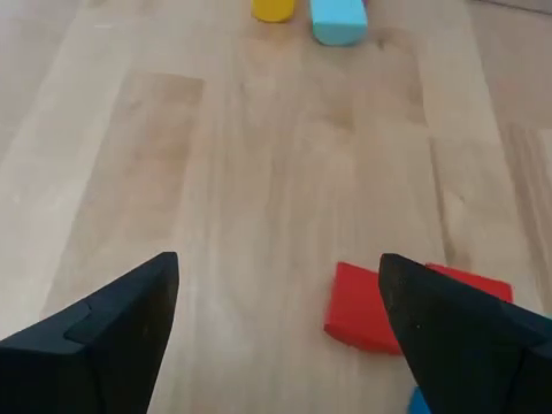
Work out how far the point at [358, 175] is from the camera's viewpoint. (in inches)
The camera sees the point at [358, 175] at a depth of 8.4 inches.
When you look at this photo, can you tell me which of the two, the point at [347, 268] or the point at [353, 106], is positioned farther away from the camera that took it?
When the point at [347, 268] and the point at [353, 106] are compared by camera distance, the farther is the point at [353, 106].
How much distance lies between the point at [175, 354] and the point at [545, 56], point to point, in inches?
The 3D distance between the point at [175, 354] and the point at [545, 56] comes to 12.7 inches.
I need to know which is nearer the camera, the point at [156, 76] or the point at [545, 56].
Looking at the point at [156, 76] and the point at [545, 56], what sits nearer the lens is the point at [156, 76].
